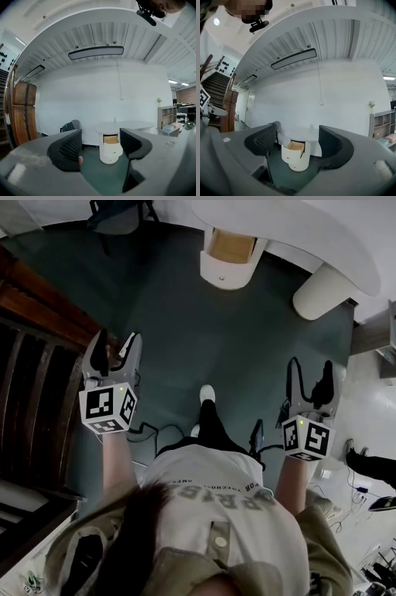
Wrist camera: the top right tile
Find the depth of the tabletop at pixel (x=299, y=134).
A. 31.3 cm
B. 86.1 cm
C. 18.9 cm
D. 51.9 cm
B
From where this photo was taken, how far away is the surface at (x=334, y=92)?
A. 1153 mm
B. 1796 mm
A
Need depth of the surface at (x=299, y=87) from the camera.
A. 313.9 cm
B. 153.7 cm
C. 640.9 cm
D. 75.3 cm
B
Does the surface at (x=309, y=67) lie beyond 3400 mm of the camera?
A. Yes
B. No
B
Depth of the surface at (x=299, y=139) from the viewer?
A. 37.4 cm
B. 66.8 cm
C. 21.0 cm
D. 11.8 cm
B
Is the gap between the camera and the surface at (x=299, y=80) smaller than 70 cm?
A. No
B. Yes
A
